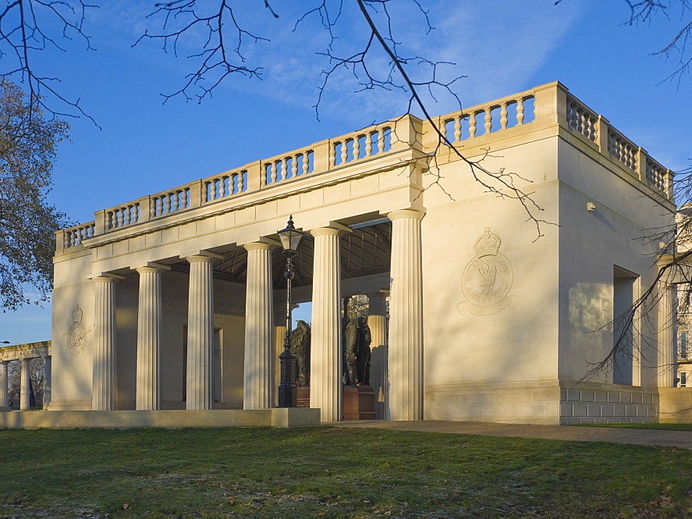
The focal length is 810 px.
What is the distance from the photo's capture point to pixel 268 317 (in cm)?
2727

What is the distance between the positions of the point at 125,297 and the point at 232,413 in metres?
16.8

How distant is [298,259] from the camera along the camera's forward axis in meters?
36.9

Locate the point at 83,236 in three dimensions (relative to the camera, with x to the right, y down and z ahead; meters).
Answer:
(-11.76, -1.05, 35.90)

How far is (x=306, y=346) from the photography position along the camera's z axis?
1336 inches

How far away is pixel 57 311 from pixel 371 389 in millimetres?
15891

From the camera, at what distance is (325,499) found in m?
10.4

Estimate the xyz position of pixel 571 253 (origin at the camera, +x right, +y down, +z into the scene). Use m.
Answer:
(5.79, -0.16, 20.84)

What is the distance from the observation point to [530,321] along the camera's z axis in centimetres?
2050

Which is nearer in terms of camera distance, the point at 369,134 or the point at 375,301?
the point at 369,134

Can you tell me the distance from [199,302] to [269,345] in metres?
3.74

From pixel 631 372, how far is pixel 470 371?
6219mm

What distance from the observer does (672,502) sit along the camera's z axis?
10.3 m

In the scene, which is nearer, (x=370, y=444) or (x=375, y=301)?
(x=370, y=444)

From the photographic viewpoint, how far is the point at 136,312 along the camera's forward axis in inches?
1382

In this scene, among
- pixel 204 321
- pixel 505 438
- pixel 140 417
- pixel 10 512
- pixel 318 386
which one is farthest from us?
pixel 204 321

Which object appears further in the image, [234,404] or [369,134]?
[234,404]

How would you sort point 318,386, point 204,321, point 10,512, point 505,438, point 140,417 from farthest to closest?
point 204,321
point 318,386
point 140,417
point 505,438
point 10,512

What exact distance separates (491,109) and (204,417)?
11.3 m

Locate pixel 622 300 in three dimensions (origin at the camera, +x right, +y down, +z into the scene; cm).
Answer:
(867, 130, 2548)

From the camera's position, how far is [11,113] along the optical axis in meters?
27.8

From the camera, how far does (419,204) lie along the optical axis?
75.9ft

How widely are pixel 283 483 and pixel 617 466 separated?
4.99 meters
